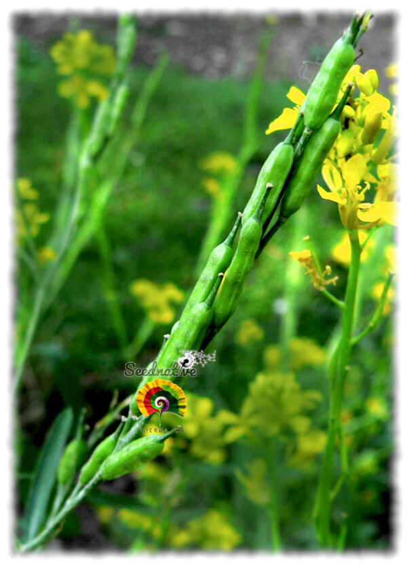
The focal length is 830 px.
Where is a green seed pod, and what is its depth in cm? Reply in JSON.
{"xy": [239, 266], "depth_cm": 10.6}
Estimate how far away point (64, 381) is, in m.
0.167
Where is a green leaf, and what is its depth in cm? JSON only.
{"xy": [46, 473], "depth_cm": 14.1}
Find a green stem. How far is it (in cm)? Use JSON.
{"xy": [336, 401], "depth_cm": 12.5}
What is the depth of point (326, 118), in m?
0.105
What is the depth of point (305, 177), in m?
0.105
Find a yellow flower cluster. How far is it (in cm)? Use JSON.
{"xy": [357, 153], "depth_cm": 11.6}
